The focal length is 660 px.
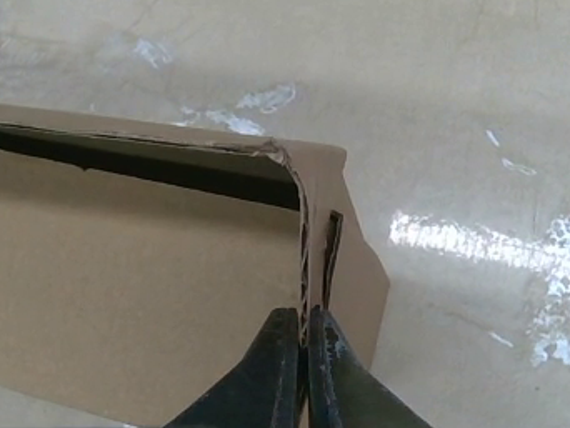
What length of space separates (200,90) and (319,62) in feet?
0.218

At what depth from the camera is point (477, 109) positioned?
32.8 cm

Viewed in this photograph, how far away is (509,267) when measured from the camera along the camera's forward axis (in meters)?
0.314

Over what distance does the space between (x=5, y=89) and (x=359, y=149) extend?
8.35 inches

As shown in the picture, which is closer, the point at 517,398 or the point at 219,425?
the point at 219,425

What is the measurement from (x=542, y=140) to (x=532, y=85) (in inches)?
1.11

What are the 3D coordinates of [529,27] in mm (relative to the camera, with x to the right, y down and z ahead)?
(123, -94, 328)

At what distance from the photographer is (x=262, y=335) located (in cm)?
12.5

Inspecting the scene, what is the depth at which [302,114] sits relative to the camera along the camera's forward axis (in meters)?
0.349

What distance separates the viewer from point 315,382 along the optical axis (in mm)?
99

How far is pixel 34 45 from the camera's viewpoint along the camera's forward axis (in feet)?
1.285

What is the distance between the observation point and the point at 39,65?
0.389 meters

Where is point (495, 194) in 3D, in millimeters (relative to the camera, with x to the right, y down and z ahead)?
(104, -10, 320)

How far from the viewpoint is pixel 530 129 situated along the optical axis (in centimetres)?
32.1

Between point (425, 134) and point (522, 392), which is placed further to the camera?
point (425, 134)

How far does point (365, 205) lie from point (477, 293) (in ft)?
0.231

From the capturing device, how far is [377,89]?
34.1 cm

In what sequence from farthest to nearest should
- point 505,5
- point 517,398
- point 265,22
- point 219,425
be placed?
point 265,22 → point 505,5 → point 517,398 → point 219,425

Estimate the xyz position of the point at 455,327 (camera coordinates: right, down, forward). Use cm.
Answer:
(8.4, 5.5, 31.6)

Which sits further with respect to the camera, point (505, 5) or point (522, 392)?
point (505, 5)

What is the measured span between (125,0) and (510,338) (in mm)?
279

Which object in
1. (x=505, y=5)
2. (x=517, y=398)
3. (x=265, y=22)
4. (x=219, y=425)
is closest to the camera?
(x=219, y=425)

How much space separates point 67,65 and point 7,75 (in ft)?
0.128
